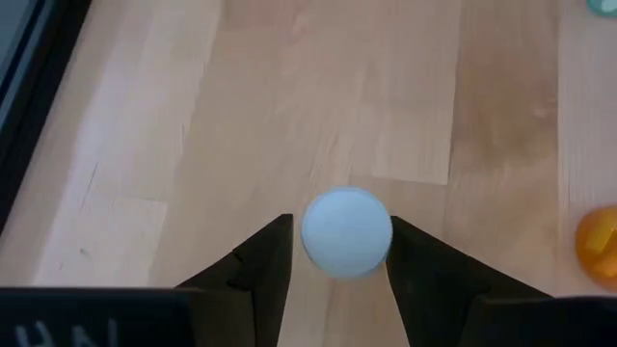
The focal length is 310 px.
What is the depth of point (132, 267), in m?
0.164
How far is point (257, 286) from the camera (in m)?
0.061
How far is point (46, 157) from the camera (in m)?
0.190
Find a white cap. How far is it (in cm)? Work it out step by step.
Pixel: (345, 234)
Opposite edges: (301, 232), (391, 232)
Span in the image = 391 - 301 = 90 px
Actual span ≈ 2.6 cm
Depth = focal length × actual span / span in the image = 310 × 2.6 / 90 = 9.0 cm
